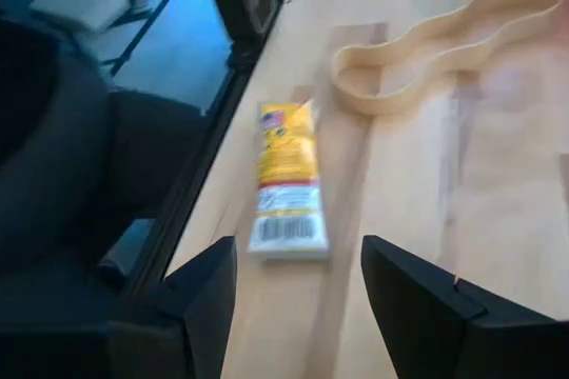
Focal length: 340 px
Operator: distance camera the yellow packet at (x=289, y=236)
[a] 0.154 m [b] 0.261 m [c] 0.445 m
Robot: [a] 0.154 m
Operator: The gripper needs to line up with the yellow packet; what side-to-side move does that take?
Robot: 0.003 m to the left
